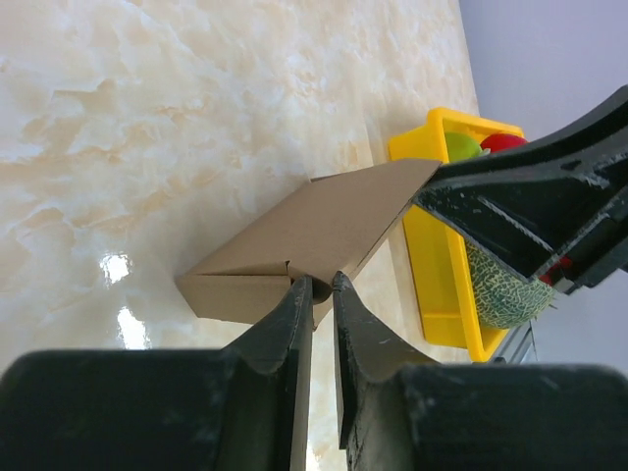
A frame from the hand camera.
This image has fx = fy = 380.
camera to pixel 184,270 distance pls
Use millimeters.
Looks like 207 millimeters.
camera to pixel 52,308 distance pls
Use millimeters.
Looks like 159 millimeters.
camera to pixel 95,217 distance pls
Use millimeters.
Looks like 176 millimeters.
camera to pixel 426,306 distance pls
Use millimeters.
Looks like 401 millimeters.
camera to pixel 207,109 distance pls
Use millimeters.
Looks like 231 millimeters.
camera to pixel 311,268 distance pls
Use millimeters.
Looks like 149 millimeters.
